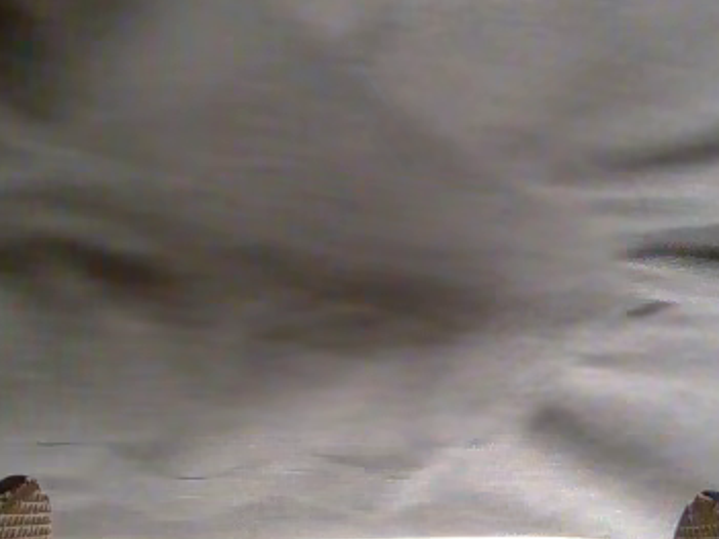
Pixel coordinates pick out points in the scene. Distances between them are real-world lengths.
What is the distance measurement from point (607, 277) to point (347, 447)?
85 millimetres

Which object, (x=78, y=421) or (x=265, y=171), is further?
(x=78, y=421)

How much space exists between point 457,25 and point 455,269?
56mm

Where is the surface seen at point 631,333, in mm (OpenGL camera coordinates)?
(72, -17, -175)

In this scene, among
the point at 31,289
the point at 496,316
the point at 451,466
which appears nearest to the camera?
the point at 31,289

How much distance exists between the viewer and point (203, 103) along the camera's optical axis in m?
0.125

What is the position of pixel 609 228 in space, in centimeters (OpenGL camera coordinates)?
(5.8, 0.9, -15.3)

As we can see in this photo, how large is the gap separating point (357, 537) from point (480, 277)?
0.111 m

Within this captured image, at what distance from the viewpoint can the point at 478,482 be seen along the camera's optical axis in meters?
0.208

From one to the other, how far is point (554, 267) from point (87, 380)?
11.6 cm

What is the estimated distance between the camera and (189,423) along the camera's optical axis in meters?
0.176

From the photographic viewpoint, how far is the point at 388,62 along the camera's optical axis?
0.124 m

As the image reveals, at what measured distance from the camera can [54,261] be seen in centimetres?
14.1

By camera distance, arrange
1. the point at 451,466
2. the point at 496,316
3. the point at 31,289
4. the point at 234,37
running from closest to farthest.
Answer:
the point at 234,37, the point at 31,289, the point at 496,316, the point at 451,466

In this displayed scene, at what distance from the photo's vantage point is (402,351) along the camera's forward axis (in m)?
0.169

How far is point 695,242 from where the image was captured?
158 millimetres

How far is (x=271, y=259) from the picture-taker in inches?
5.81

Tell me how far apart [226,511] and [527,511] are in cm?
10.0

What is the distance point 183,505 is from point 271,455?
3.4cm

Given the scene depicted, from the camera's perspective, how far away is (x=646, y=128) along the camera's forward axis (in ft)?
0.449

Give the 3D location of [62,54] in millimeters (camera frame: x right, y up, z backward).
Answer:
(-52, 37, -116)

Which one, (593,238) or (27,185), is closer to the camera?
(27,185)

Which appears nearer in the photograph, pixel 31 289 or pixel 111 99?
pixel 111 99
